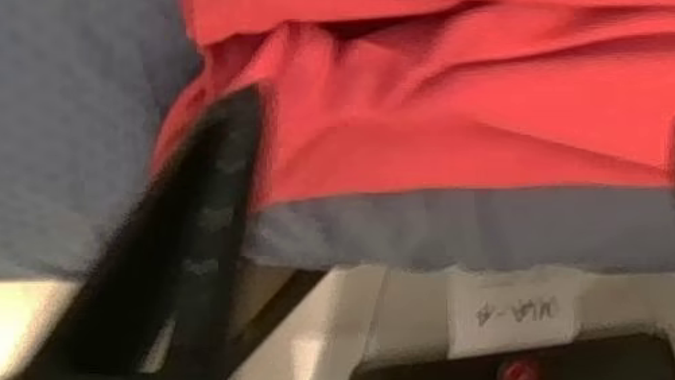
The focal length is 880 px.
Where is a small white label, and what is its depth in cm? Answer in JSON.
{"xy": [512, 307], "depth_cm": 66.4}
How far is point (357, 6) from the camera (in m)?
0.25
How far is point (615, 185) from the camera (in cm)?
31.7
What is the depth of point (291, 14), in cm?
24.2
